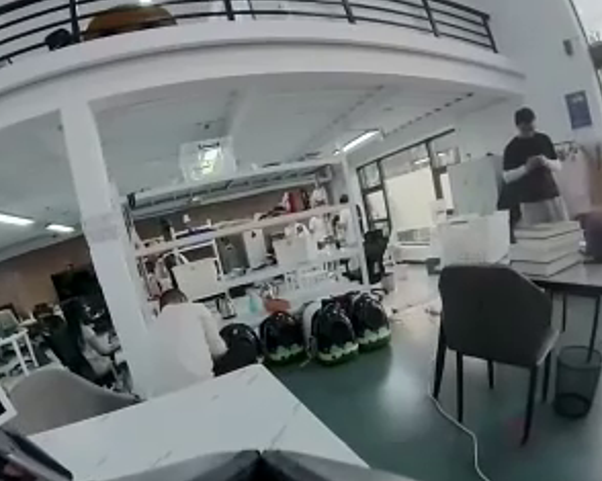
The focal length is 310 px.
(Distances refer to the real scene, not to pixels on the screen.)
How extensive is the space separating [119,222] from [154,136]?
1.943m

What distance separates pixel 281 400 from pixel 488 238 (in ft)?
3.951

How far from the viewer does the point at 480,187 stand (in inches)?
182.27

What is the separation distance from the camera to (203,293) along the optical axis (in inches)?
91.87

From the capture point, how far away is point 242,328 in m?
2.207

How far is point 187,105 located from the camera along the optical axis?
313.2cm

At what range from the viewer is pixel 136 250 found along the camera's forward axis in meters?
2.172

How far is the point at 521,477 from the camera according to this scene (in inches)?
34.09

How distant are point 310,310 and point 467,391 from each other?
1.289m

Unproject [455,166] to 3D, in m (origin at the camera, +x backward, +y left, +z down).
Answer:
(-4.952, -2.519, -1.251)

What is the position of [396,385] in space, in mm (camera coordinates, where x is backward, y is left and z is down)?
(-1783, -623, 890)

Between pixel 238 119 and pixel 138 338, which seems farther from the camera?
pixel 238 119

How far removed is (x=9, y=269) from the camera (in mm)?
4791

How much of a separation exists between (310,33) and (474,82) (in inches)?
87.20

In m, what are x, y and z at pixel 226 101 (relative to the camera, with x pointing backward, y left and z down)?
(-3.361, 0.798, -1.586)

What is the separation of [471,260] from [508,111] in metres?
4.243

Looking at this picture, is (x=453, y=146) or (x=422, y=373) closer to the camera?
(x=422, y=373)

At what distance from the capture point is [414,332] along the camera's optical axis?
8.393ft

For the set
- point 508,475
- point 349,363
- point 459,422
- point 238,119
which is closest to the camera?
point 508,475

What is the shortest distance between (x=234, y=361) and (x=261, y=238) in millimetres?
6667

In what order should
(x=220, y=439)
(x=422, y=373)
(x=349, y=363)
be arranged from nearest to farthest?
1. (x=220, y=439)
2. (x=422, y=373)
3. (x=349, y=363)

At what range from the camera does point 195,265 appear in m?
2.327

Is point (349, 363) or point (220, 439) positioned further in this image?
point (349, 363)
